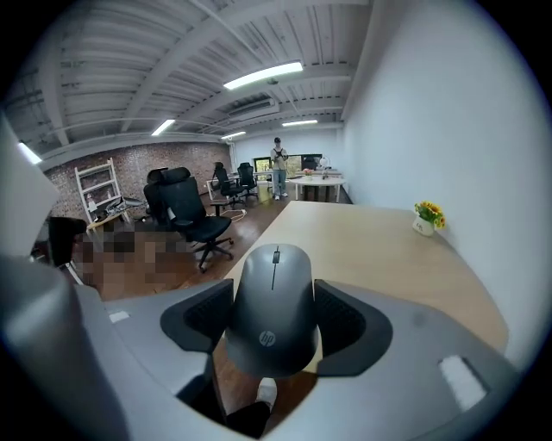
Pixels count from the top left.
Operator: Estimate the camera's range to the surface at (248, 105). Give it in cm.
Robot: 319.2 centimeters
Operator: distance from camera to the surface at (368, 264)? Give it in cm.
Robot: 38.9 centimeters
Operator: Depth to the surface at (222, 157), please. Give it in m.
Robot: 6.602 meters
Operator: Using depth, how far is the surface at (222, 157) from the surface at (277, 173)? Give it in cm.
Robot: 461.1 centimeters
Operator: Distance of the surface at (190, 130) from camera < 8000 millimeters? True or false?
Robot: true
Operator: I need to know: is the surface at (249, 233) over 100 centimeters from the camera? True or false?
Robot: true
